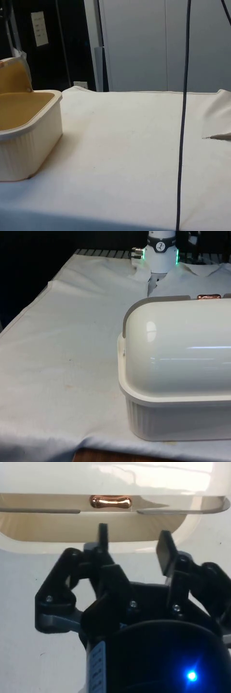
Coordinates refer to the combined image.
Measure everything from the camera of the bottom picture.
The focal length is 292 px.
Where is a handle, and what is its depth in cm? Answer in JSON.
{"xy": [111, 501], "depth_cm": 31.8}
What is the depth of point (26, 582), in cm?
64.5
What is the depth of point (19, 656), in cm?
74.3
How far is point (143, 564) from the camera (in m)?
0.65
